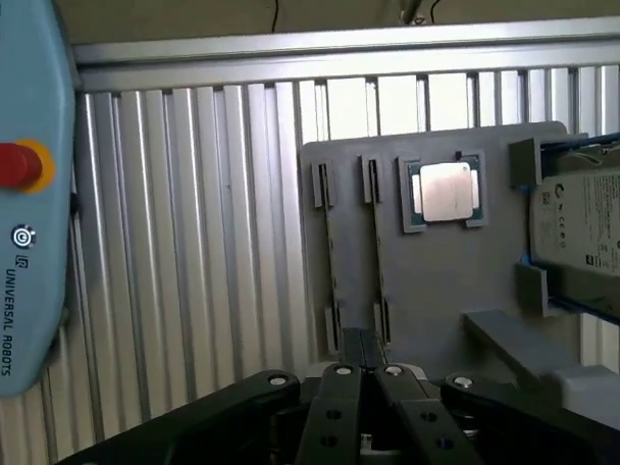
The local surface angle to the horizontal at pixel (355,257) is 2 deg.
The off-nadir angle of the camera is 5 deg.
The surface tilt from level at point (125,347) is 0 deg.
